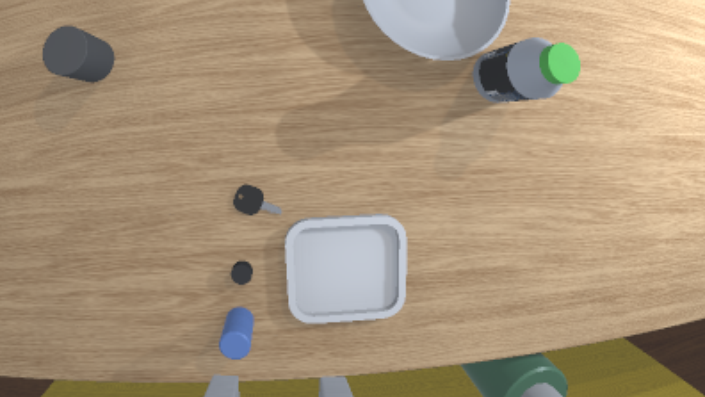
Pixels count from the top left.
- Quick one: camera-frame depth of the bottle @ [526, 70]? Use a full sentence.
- Measured from the camera, the bottle @ [526, 70] is 33.9 cm away.
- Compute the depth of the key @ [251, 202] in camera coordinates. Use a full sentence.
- The estimated depth of the key @ [251, 202] from the camera is 40.9 cm.
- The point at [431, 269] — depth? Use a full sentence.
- Looking through the camera, the point at [431, 269] is about 44.8 cm away.
